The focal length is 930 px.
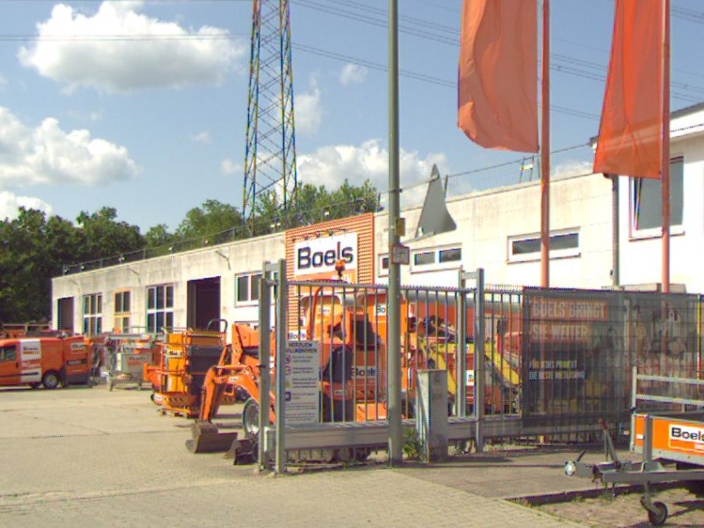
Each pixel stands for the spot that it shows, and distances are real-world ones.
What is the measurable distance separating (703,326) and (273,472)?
737 cm

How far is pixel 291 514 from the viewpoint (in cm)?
855

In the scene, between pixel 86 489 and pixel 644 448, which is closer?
pixel 644 448

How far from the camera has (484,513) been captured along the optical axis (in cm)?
846

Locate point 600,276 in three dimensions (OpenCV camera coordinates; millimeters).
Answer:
(5764, 306, 22051)

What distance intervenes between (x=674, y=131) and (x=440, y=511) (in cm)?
1346

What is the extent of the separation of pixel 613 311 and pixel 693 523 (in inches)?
181

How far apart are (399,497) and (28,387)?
27109 mm

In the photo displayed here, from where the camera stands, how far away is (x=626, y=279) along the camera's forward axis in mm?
21052

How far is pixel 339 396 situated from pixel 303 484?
153 centimetres

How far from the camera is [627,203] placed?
2130 centimetres

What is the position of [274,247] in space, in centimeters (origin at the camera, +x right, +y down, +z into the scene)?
(-294, -57, 3468)

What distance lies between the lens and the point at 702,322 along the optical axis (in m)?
13.9

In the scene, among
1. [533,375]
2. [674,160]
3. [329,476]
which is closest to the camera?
[329,476]

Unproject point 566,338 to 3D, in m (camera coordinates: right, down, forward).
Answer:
(2.82, 0.96, 12.40)

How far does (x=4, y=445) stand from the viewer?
51.3 ft

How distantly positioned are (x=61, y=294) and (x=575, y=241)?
4122 centimetres

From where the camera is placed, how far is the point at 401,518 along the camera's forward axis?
8311mm

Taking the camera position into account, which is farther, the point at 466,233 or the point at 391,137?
the point at 466,233

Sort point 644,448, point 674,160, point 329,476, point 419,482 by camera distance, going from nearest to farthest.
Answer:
point 644,448
point 419,482
point 329,476
point 674,160

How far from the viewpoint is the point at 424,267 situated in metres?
27.5

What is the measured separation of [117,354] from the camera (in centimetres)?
3863
